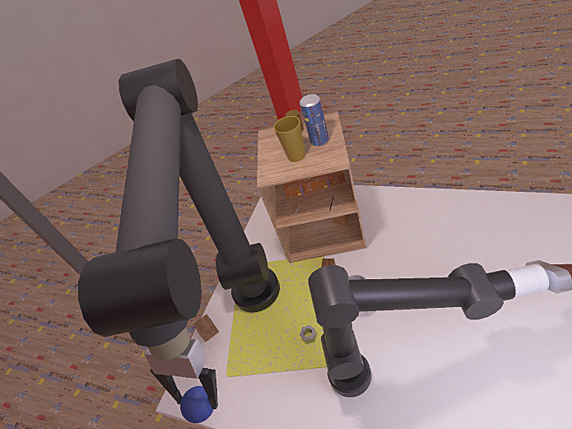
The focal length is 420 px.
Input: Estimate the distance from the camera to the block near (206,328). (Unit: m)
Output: 1.183 metres
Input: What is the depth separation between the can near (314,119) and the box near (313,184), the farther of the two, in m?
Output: 0.169 metres
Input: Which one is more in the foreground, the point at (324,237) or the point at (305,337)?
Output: the point at (305,337)
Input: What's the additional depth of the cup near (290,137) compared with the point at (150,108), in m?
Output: 0.286 metres
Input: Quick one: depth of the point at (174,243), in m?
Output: 0.558 metres
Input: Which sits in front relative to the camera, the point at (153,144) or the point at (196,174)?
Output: the point at (153,144)
